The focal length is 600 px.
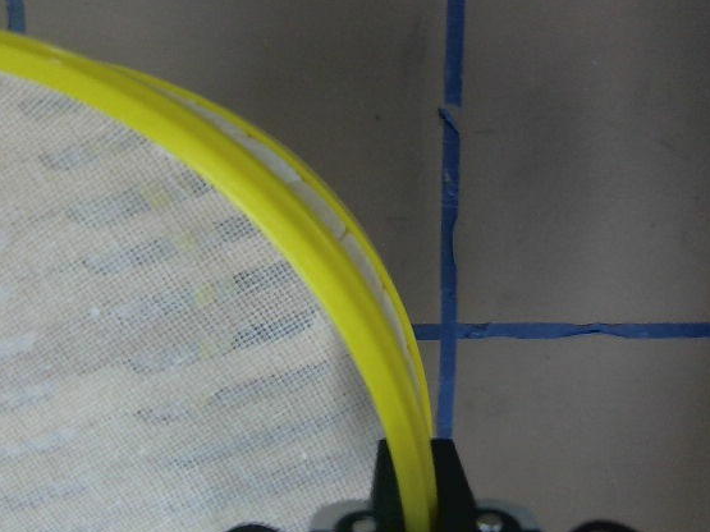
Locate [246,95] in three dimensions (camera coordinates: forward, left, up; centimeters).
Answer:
(33.2, 6.0, 9.5)

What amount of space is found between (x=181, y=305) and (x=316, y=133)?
0.662 ft

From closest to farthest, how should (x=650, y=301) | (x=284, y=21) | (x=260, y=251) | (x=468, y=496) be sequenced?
(x=468, y=496), (x=260, y=251), (x=284, y=21), (x=650, y=301)

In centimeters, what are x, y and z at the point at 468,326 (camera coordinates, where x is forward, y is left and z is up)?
(35.8, -6.9, -3.7)

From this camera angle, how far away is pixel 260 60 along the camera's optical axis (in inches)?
12.97

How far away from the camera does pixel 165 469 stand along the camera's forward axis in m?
0.17

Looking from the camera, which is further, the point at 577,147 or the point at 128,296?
the point at 577,147

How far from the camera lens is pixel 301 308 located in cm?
15.1

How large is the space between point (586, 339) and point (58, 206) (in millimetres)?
308

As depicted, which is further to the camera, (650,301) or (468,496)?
(650,301)

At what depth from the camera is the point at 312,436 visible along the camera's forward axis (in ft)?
0.52

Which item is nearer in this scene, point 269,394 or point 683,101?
point 269,394

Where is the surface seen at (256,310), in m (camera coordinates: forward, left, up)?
(0.153, 0.025, -0.011)

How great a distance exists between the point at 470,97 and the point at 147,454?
0.26 metres

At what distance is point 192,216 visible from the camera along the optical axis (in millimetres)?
147

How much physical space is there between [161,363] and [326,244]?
69mm

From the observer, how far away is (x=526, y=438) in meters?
0.37

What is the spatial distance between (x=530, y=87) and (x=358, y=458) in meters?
0.26

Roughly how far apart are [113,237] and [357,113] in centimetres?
21.0

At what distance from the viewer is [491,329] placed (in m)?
0.36

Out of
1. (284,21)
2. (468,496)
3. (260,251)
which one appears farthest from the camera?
(284,21)

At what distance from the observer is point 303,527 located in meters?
0.17

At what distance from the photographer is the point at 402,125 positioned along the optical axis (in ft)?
1.11
